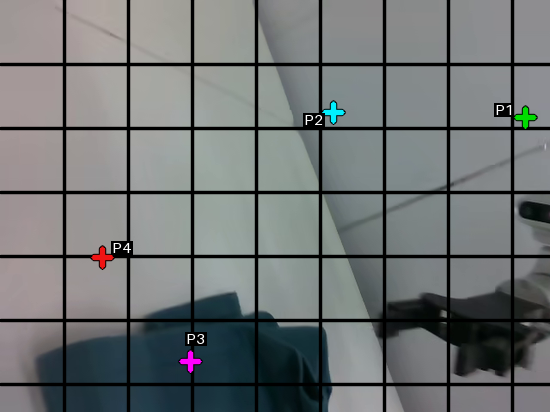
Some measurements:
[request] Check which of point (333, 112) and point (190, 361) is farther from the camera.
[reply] Point (333, 112) is more distant.
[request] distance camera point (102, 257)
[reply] Maybe 39.0 cm.
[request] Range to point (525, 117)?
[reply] I'd estimate 80.7 cm.
